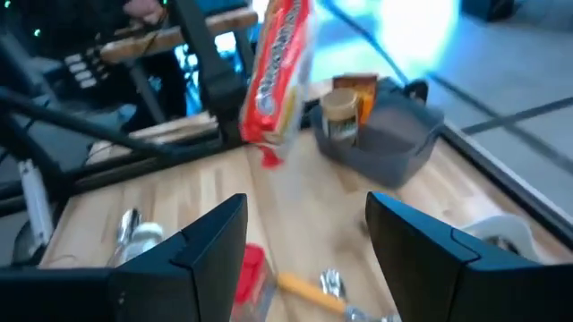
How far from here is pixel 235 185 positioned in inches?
21.03

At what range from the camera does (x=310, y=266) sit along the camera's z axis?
391mm

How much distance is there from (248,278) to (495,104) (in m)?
2.17

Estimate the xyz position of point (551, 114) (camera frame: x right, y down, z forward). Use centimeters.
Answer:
(158.4, -26.2, 171.6)

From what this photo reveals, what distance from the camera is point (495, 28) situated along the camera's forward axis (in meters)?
2.71

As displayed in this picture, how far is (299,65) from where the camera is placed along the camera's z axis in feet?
0.68

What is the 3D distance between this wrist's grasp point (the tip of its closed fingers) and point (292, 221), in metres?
0.35

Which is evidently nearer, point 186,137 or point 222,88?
point 222,88

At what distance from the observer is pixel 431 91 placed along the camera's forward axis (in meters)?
2.12

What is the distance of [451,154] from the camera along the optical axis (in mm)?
496

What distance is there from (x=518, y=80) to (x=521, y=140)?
70.8 cm

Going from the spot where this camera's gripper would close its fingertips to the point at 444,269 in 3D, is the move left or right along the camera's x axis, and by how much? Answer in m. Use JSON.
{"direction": "right", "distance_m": 0.024}

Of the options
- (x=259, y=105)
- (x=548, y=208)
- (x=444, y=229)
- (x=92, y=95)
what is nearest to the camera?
(x=444, y=229)

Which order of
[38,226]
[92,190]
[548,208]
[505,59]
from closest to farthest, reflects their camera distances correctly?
1. [548,208]
2. [38,226]
3. [92,190]
4. [505,59]

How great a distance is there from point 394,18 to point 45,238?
12.453 ft

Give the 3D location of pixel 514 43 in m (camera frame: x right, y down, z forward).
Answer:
(1.931, -0.976, 2.435)

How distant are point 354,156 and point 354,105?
0.08 metres

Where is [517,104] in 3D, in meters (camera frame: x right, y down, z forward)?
(1.483, -0.351, 1.848)

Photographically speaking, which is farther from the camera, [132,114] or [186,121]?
[132,114]

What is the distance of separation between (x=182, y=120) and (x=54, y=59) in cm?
127.0

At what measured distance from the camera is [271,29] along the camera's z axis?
207 mm

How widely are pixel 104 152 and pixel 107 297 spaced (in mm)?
768

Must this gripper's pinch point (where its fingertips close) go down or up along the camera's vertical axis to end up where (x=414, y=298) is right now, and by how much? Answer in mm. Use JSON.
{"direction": "down", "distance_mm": 18}

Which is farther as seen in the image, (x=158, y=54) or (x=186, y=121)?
(x=158, y=54)

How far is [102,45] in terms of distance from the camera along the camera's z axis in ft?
4.86

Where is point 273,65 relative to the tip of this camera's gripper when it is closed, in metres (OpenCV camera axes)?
(-0.019, -0.084, 0.095)

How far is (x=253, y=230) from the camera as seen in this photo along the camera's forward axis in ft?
1.49
